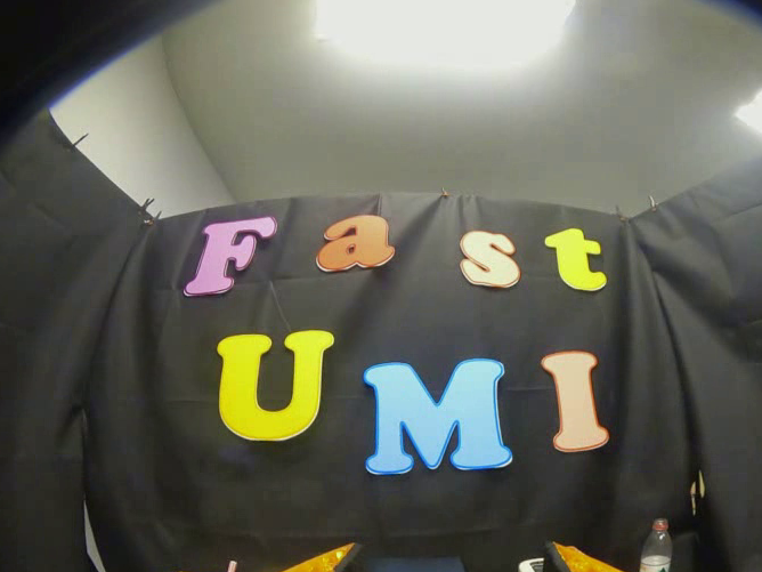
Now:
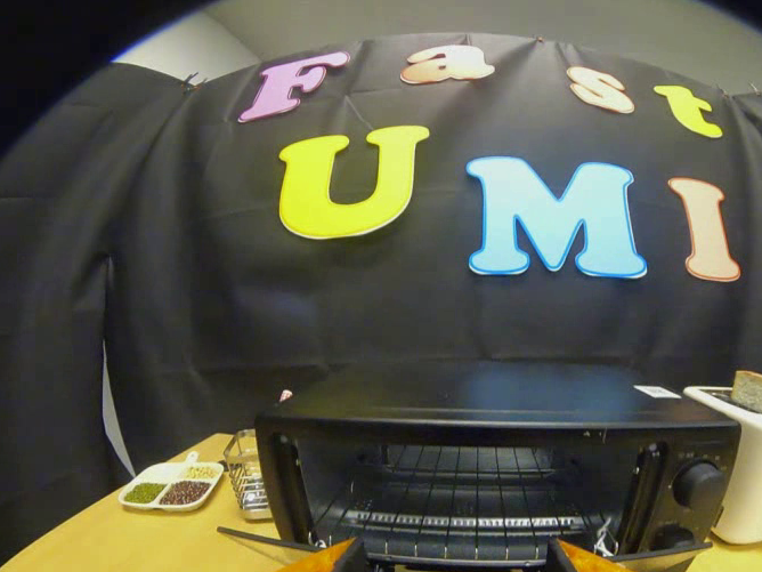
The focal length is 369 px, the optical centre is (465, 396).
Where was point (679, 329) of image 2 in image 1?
[548, 497]
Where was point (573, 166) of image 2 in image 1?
[451, 366]
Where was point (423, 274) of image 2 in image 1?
[333, 471]
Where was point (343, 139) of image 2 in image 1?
[267, 340]
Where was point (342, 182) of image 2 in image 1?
[266, 387]
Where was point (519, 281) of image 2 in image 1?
[406, 478]
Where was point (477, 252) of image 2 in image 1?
[372, 456]
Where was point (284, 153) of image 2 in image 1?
[221, 347]
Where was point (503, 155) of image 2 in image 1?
[394, 362]
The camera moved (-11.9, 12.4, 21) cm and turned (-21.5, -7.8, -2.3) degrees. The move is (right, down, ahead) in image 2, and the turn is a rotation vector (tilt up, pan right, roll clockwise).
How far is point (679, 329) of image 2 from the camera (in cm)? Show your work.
In image 1: (548, 497)
Lens distortion: too large to triangulate
Estimated depth ≈ 63.4 cm
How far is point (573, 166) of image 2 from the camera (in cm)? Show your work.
In image 1: (451, 366)
Lens distortion: too large to triangulate
Estimated depth ≈ 55.1 cm
